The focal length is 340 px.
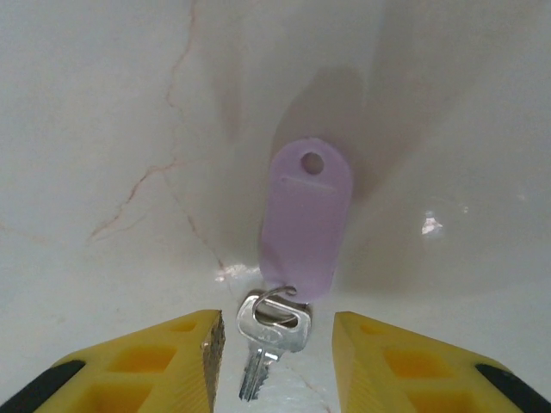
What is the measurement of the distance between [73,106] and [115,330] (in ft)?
0.275

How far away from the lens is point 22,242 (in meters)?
0.119

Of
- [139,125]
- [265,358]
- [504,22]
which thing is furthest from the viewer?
[265,358]

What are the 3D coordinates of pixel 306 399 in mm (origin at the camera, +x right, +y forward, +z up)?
(12, 125, -72)

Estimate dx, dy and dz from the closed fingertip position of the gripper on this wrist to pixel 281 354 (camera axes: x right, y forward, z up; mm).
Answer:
(1, 24, -18)

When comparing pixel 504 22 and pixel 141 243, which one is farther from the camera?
pixel 141 243

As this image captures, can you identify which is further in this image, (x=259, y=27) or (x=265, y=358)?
(x=265, y=358)

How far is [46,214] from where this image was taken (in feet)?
0.368

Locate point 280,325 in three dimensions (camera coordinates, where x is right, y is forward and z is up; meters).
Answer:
(0.002, 0.112, -0.040)

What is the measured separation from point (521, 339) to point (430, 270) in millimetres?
36

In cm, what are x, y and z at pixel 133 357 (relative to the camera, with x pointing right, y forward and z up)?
(-3.0, 7.1, -3.2)

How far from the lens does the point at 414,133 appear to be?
8.1cm

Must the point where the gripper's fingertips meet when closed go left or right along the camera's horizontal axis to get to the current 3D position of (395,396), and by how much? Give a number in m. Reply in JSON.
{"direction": "right", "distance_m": 0.019}

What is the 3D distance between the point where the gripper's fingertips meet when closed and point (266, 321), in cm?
2.0

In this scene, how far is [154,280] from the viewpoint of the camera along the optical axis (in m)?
0.115

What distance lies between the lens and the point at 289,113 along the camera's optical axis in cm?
8.5

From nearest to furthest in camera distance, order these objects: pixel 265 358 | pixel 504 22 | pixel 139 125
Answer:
pixel 504 22 < pixel 139 125 < pixel 265 358

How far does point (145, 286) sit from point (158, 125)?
57 millimetres

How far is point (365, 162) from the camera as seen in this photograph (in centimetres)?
8.6

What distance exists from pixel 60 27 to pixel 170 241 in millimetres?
65

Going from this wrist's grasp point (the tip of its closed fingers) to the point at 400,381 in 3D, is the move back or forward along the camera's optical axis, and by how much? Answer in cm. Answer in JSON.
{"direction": "back", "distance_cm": 3.5}

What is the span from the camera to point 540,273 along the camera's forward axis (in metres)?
0.090

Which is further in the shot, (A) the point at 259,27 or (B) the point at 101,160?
(B) the point at 101,160

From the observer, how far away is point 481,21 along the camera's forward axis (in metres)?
0.070

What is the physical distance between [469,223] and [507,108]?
29 millimetres

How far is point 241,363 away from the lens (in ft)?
0.407

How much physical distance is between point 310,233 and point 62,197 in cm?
8.0
